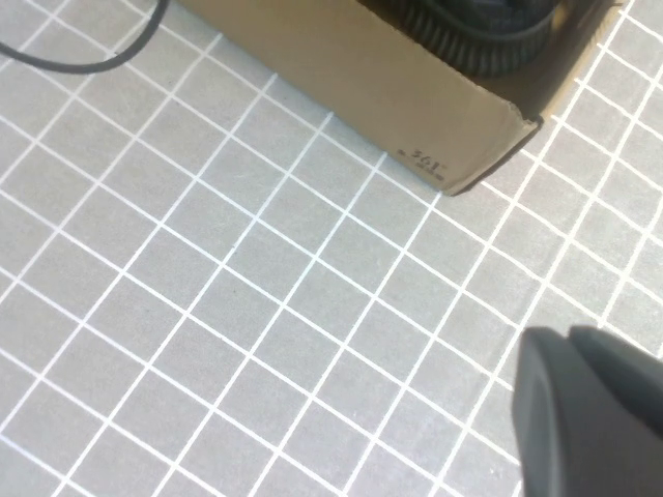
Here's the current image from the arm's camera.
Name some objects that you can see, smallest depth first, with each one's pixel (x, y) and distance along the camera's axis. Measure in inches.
- brown cardboard box: [450, 128], 14.3 in
- black round ridged object: [474, 42], 17.9 in

